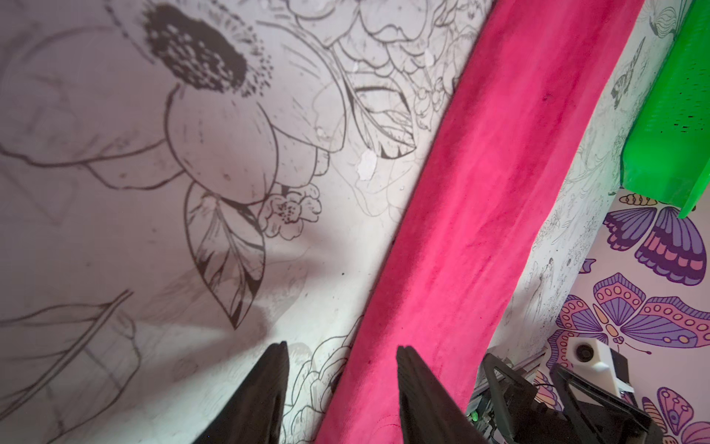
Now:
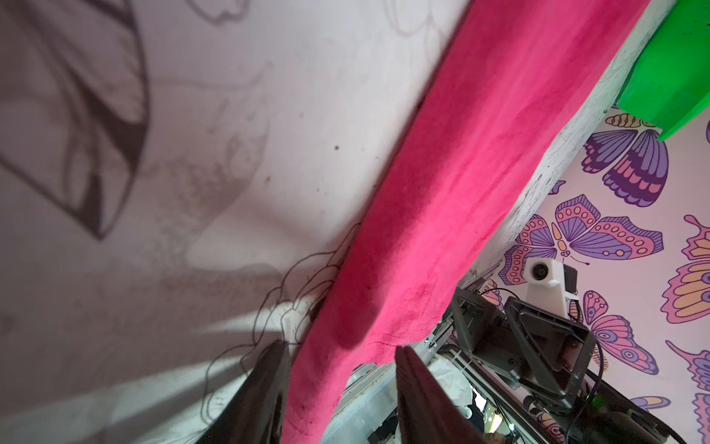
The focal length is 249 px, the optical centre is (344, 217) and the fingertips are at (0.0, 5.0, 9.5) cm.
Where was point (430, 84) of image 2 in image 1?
[397, 232]
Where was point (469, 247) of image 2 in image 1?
[479, 333]
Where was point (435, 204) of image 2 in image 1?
[410, 302]
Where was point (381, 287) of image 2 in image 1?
[378, 362]
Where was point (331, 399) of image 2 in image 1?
out of view
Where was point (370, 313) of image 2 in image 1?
[372, 383]
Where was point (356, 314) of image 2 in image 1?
[362, 383]
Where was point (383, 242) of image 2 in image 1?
[376, 329]
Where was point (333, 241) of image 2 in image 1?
[345, 328]
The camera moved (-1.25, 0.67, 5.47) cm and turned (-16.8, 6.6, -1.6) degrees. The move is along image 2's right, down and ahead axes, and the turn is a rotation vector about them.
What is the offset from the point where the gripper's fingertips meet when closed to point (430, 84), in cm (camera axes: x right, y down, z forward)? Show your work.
Same point in image 1: (397, 232)
Lens distortion: small, but non-square pixels can throw off triangulation
Depth by eye ≈ 7.5 cm
Right of the camera ≈ 2.6 cm
Down from the camera ≈ -3.8 cm
Offset = (right, down, depth) - fingertips = (2.6, -3.8, 7.5) - (0.0, 5.0, 9.5) = (2.6, -8.8, -2.0) cm
Between the fingers? no
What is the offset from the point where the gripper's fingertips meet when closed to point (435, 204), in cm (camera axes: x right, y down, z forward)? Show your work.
Same point in image 1: (410, 302)
Lens distortion: small
Without the rotation = (410, 302) rotated by (16.8, -6.6, 1.6) degrees = (376, 226)
Shift in x = 376 - 435 = -59 px
Pixels from centre = 376 - 344 = 32 px
Depth = (focal length * move right - pixels from centre * move ahead) / shift = (249 * (-1.25) - 32 * 5.47) / (-59) = (-311.25 - 175.04) / (-59) = -486.29 / (-59) = 8.2 cm
Right of the camera = (x - centre x) * depth / focal length = (435 - 344) * 8.2 / 249 = 3.0 cm
Down from the camera = (y - centre y) * depth / focal length = (204 - 217) * 8.2 / 249 = -0.4 cm
Offset = (right, down, depth) - fingertips = (3.0, -0.4, 8.2) - (0.0, 5.0, 9.5) = (3.0, -5.4, -1.3) cm
Between the fingers? no
